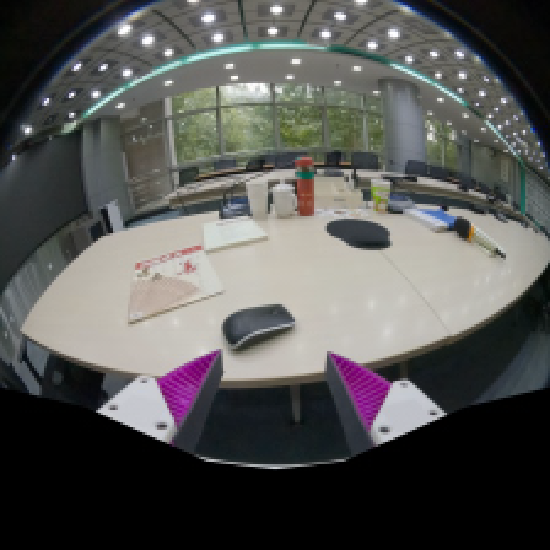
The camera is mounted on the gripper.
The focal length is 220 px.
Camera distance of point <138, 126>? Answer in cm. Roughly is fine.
349 cm

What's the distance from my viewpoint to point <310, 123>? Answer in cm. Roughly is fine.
445 cm

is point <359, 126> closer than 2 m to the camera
No

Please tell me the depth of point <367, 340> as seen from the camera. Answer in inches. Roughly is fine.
11 in

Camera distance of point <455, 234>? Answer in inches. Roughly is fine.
24 in

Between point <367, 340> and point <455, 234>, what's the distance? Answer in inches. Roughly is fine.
28 in

